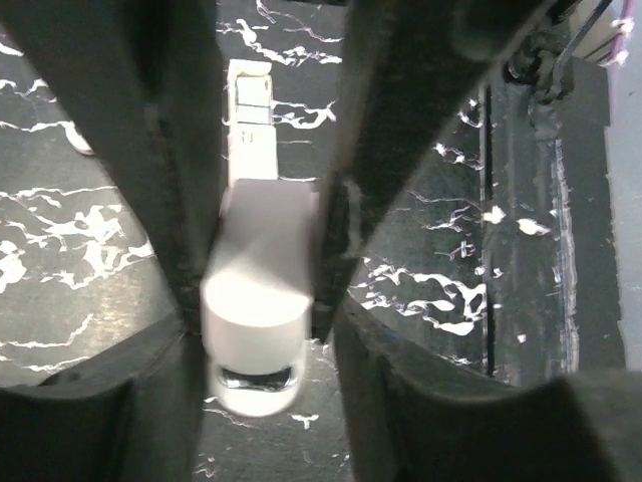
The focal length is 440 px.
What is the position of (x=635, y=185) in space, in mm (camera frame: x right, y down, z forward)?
(282, -50, 416)

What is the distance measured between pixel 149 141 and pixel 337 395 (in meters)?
0.25

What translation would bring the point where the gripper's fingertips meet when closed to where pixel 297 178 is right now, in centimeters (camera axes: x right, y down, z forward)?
(0.0, -6.3, 15.6)

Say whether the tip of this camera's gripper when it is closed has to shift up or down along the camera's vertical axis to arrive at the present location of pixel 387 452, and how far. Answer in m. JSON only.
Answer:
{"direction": "down", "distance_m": 0.018}

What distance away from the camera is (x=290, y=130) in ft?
1.02

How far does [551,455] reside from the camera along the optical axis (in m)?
0.04

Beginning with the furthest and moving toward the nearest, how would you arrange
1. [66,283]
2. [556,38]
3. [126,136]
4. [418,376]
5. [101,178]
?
[556,38] → [101,178] → [66,283] → [418,376] → [126,136]

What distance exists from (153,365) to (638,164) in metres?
0.48

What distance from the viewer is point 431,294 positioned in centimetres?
31.9

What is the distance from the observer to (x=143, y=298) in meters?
0.25

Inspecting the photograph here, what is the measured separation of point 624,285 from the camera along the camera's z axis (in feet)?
1.25

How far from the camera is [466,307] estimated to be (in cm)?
32.6

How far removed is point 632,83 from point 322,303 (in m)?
0.50

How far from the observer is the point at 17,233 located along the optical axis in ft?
0.77

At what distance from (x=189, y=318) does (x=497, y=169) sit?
331mm

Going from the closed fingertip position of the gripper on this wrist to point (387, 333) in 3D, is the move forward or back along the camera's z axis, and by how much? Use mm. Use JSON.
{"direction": "back", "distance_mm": 44}

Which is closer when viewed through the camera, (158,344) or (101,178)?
(158,344)

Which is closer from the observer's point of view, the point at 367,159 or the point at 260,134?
the point at 367,159

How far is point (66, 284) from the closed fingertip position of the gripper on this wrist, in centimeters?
15.9

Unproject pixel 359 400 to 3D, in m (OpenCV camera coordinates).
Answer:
(0.009, 0.037, 0.102)

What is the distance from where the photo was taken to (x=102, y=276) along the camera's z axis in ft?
0.81

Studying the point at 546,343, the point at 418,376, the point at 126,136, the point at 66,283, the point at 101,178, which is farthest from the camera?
the point at 546,343

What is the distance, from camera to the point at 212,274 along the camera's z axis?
8.8 centimetres

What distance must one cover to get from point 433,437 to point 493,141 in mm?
360

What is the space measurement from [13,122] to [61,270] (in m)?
0.10

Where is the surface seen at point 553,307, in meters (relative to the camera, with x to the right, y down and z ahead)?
(0.180, 0.052, 0.354)

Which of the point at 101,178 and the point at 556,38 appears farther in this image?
the point at 556,38
